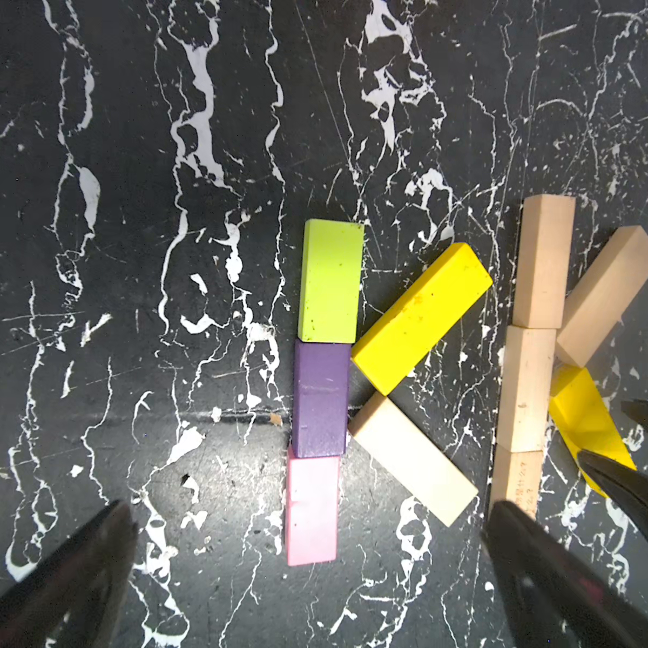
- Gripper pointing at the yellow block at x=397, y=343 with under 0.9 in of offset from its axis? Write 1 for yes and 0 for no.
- 0
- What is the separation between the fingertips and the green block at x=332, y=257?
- Estimated at 12.5 cm.
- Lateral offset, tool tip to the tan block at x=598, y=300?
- For the tan block at x=598, y=300: 18.1 cm to the right.
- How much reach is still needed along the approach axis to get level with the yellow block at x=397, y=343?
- The yellow block at x=397, y=343 is 11.4 cm ahead.
